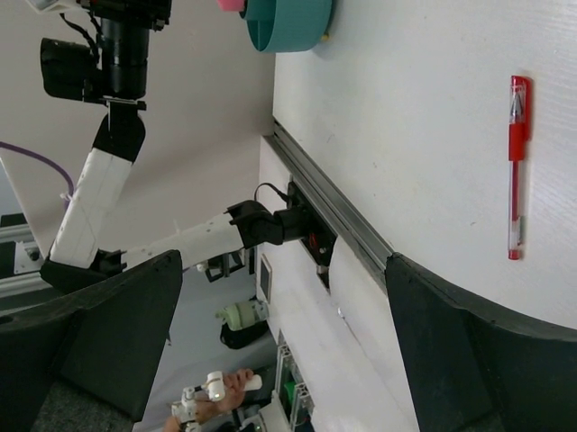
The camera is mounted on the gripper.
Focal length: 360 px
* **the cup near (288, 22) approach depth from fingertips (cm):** 40.9
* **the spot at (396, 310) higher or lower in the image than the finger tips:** lower
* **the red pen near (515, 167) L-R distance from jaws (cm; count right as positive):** 18.1
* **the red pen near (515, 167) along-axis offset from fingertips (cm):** 13.0
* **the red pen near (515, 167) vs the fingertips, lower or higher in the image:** higher
